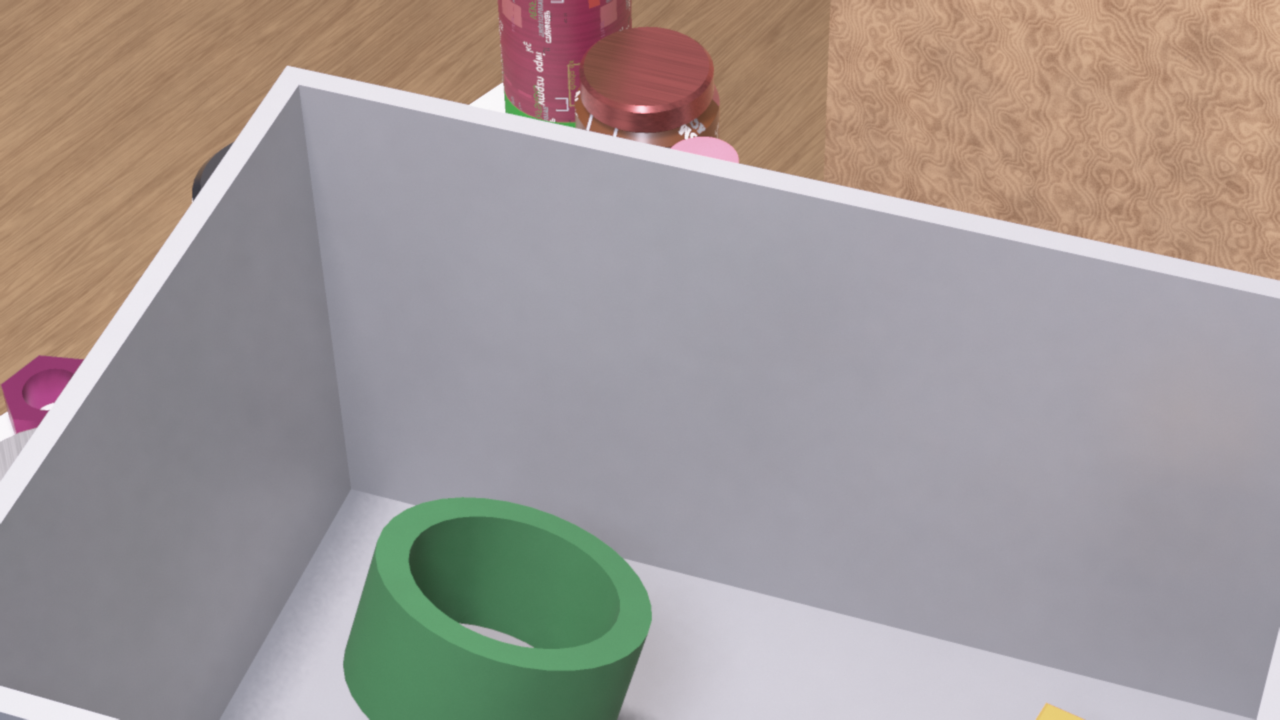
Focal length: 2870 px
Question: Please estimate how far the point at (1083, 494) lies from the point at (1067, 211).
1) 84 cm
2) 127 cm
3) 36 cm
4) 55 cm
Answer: 4

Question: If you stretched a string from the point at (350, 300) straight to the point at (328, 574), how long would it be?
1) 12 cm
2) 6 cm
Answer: 1

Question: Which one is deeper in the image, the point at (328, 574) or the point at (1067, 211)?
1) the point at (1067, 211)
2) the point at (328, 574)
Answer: 1

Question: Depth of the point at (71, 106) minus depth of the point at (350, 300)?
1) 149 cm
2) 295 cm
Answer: 1

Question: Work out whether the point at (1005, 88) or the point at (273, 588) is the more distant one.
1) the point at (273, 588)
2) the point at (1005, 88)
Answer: 2

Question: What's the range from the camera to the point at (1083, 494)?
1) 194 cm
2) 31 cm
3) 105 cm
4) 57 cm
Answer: 3

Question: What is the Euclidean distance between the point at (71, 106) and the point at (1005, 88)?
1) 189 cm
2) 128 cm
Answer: 2

